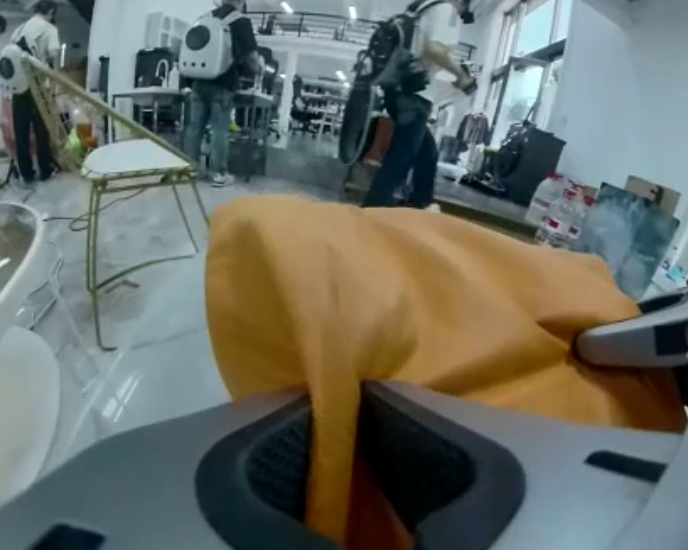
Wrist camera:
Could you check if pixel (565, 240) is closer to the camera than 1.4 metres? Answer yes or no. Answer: no
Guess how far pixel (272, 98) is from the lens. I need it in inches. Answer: Somewhere near 79.4 inches.
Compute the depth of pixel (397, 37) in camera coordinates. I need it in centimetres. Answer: 95.4 centimetres from the camera.
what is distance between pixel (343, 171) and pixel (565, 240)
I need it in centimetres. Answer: It's about 220.3 centimetres.
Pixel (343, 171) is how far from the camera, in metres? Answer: 2.383 metres.
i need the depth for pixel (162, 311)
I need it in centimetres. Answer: It's about 76.4 centimetres away.
